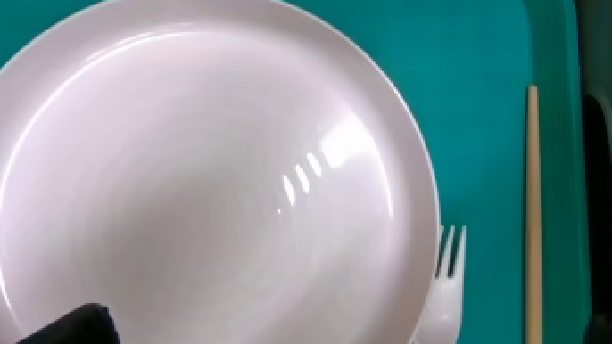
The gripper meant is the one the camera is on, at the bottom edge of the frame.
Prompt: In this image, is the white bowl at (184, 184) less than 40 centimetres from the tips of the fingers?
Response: yes

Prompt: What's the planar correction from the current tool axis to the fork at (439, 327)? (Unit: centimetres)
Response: The in-plane displacement from the gripper axis to the fork at (439, 327) amounts to 3.7 centimetres right and 10.6 centimetres down.

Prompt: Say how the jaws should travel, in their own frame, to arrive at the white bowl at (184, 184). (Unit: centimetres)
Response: Shift 6.6 centimetres left, 4.9 centimetres down and 12.9 centimetres forward.

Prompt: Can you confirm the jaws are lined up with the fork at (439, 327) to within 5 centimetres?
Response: no

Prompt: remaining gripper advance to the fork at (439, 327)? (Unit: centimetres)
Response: Around 10.9 centimetres to go.

